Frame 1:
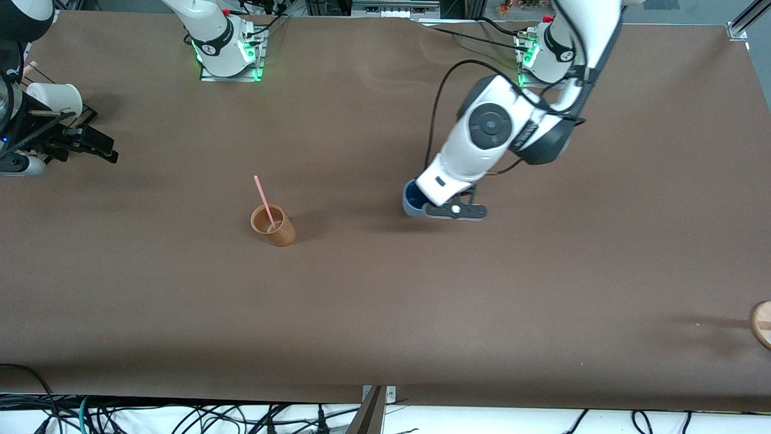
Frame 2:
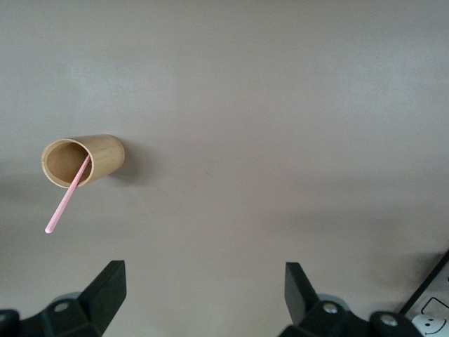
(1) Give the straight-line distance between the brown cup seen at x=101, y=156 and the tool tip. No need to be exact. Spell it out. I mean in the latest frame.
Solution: Thirty-five centimetres.
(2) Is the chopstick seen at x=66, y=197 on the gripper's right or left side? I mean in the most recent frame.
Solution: Left.
